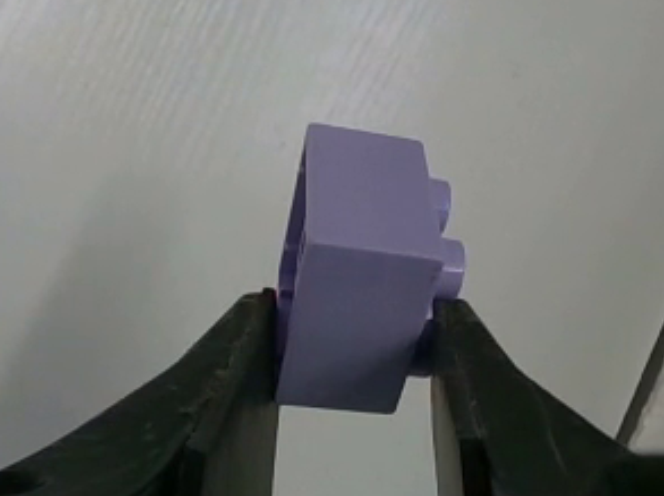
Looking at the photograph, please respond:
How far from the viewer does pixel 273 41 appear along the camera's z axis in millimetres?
284

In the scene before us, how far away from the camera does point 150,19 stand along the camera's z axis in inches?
10.51

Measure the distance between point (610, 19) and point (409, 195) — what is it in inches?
9.74

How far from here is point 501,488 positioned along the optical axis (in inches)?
2.80

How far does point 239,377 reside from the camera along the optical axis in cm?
10.8

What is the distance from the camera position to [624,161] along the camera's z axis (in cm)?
35.6

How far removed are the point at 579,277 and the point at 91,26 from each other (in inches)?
8.19

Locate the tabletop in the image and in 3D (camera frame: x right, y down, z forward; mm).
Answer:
(5, 5), at (-90, -67, 250)

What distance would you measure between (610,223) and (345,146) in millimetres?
246

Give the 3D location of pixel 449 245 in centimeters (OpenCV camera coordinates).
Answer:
(1.7, 0.0, 12.9)

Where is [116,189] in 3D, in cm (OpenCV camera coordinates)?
(-6.4, -1.8, 27.0)

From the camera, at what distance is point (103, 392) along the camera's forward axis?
0.912ft

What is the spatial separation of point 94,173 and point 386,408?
0.16m

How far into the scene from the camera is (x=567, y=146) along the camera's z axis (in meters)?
0.34

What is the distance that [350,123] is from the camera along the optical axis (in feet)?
0.98

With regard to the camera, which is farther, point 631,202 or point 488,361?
point 631,202

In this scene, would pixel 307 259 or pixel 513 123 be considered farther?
pixel 513 123

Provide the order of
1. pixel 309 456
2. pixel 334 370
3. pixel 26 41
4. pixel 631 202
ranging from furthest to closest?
1. pixel 631 202
2. pixel 309 456
3. pixel 26 41
4. pixel 334 370
